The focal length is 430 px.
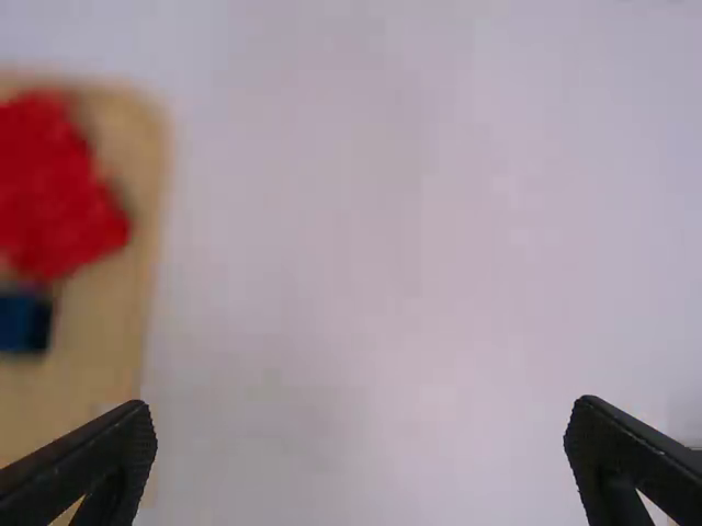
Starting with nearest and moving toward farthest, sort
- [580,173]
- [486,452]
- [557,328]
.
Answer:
[486,452] → [557,328] → [580,173]

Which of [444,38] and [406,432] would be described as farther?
[444,38]

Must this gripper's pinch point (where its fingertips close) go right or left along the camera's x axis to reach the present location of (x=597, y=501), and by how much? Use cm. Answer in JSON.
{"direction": "right", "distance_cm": 4.6}

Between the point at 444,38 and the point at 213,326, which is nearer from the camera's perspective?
the point at 213,326

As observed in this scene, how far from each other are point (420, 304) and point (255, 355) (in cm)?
10.2

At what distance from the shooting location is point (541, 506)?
0.817ft

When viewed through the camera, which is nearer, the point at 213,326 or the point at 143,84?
the point at 213,326

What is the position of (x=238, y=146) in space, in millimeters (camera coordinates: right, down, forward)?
(-74, -74, 260)

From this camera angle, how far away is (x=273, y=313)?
24.3 cm

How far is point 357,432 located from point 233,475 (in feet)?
0.225

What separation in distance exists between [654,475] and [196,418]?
21.0 centimetres

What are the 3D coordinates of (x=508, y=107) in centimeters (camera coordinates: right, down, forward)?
(10.6, -11.5, 30.6)

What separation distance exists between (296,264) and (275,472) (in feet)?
0.374

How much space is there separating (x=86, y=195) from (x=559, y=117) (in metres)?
0.309

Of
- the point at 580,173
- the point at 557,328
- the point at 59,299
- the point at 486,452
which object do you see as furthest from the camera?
the point at 580,173

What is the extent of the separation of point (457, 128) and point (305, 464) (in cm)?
23.2

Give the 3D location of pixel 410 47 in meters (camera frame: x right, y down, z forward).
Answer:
(0.036, -0.155, 0.301)

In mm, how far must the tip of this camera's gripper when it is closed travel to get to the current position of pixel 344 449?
155

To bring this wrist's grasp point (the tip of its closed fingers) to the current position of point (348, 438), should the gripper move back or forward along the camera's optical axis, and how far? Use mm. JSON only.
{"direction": "forward", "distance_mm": 142}

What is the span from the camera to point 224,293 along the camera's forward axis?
24.0cm

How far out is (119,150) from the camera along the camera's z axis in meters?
0.241

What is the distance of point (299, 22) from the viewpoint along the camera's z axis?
0.945ft

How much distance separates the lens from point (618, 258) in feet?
0.972

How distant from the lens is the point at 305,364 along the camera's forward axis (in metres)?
0.241

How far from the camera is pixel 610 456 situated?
0.079 meters

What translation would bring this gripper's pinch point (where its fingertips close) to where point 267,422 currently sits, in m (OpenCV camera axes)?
(-0.051, 0.049, 0.135)

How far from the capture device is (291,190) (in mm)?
261
